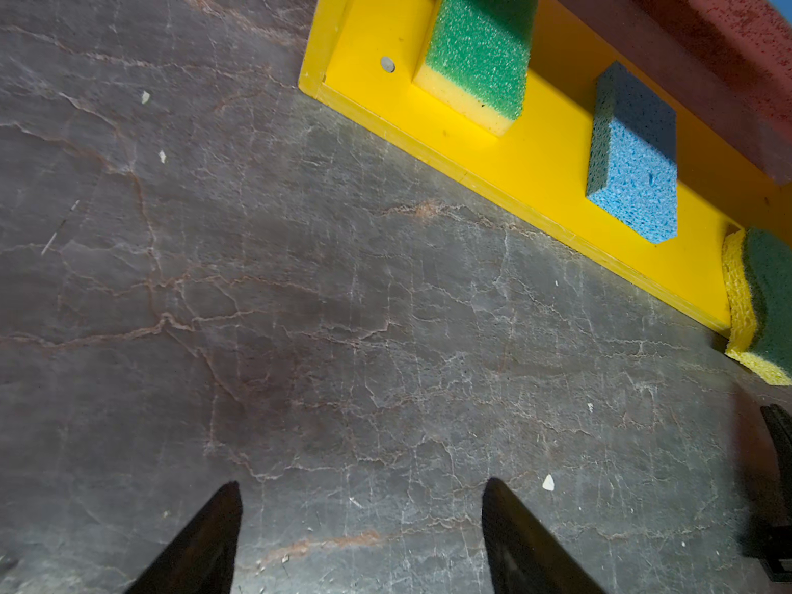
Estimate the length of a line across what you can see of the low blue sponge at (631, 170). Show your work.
Physical size ~ 12.2 cm
Endpoints: (631, 74), (631, 228)
Apparent size = 228 - 74 = 154 px
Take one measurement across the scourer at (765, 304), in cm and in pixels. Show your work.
Physical size ~ 12.1 cm
Endpoints: (763, 231), (769, 383)
Apparent size = sqrt((769 - 763)**2 + (383 - 231)**2) = 152 px
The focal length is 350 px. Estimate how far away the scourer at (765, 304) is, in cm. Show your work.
Depth = focal length * physical size / apparent size = 350 * 12.1 / 152 = 27.9 cm
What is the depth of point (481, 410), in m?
0.198
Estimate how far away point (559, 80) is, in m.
0.269
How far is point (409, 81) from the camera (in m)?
0.212
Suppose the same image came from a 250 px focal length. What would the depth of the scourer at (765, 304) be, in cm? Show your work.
Depth = focal length * physical size / apparent size = 250 * 12.1 / 152 = 19.9 cm
